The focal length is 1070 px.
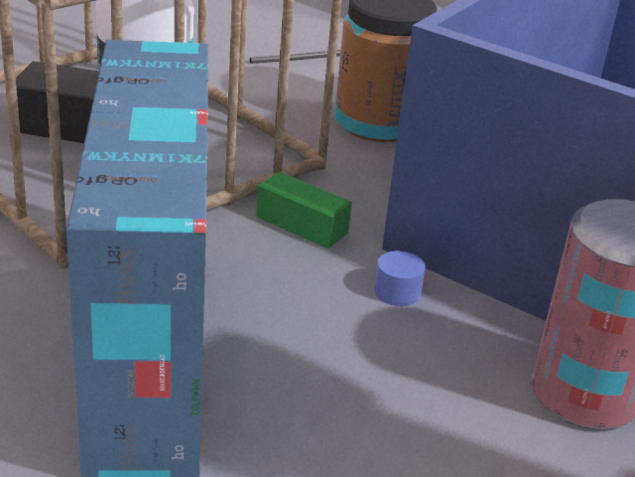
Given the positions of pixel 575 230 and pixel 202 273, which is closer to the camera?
pixel 202 273

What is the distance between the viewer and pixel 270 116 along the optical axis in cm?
92.1

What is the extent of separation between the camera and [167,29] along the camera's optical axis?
0.722 meters

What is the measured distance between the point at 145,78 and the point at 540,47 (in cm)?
37.7

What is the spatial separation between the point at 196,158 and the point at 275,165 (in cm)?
28.5

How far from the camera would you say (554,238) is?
0.677m

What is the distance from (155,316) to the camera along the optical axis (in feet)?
1.647

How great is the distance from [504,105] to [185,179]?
23.5cm

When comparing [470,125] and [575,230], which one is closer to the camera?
[575,230]

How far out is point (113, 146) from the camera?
534 mm

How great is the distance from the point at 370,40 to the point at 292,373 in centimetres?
31.7

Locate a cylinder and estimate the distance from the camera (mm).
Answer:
(399,278), 697 mm

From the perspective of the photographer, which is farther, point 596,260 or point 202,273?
point 596,260

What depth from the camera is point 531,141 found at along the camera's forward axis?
25.86 inches

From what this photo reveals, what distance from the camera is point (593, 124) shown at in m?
0.628

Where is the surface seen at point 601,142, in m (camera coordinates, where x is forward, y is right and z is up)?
(0.630, 0.168, 0.056)

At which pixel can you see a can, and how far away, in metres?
(592, 322), 0.583 metres

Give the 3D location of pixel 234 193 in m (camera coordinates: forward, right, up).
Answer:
(0.793, -0.061, 0.033)

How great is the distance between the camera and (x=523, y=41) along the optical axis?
2.677 feet
